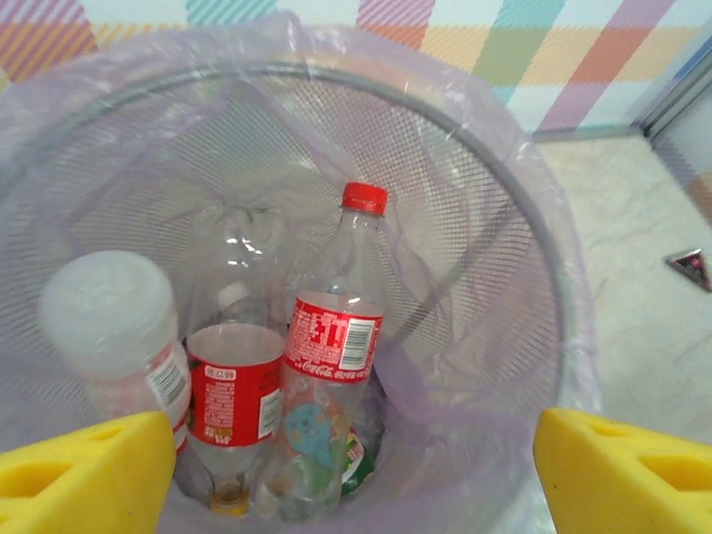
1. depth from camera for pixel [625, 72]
Close to 66.3 centimeters.
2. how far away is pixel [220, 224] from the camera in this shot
31.3 centimeters from the camera.
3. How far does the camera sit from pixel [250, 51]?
Around 23.4 centimeters.
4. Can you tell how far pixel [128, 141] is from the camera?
Around 22.9 centimeters.
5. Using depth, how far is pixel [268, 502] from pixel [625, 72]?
I get 75.8 centimeters.
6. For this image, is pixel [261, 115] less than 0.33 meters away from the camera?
yes
